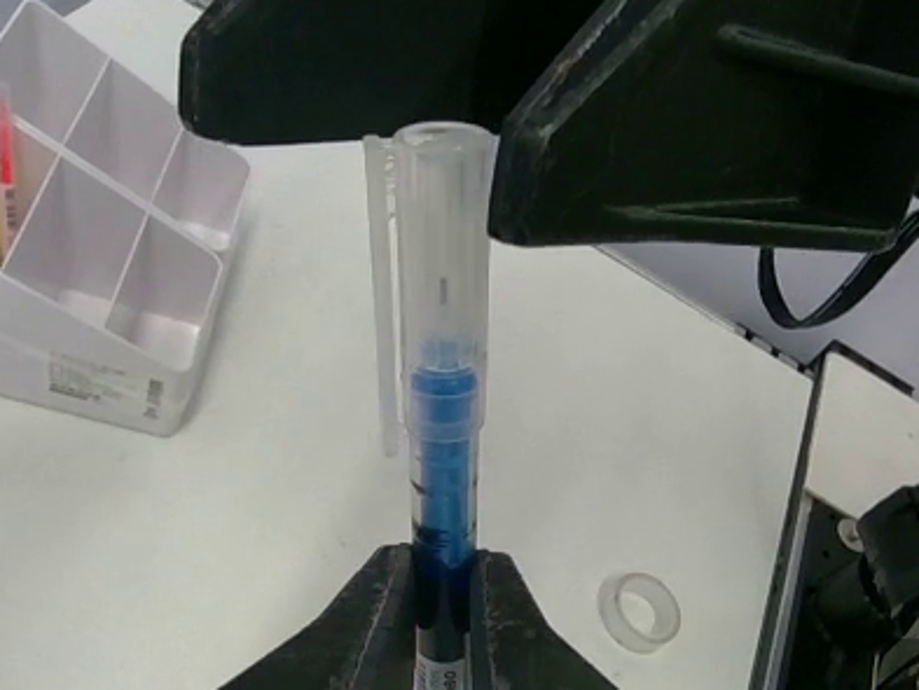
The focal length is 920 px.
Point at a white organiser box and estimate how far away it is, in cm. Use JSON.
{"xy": [71, 321], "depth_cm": 47.4}
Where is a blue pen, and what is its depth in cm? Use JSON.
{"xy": [445, 160], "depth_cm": 10.6}
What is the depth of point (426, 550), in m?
0.13
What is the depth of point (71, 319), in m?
0.47
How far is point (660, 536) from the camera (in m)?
0.67
